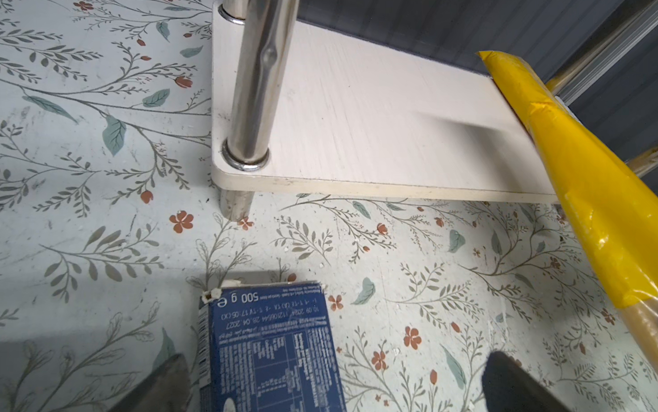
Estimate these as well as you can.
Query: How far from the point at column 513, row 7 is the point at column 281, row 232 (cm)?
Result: about 61.8 cm
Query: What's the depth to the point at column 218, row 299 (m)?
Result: about 0.175 m
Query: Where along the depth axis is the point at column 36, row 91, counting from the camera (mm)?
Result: about 237 mm
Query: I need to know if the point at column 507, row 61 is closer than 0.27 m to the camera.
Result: no
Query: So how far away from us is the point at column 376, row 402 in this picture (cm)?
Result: about 20.8 cm
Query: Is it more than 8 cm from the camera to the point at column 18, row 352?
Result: yes
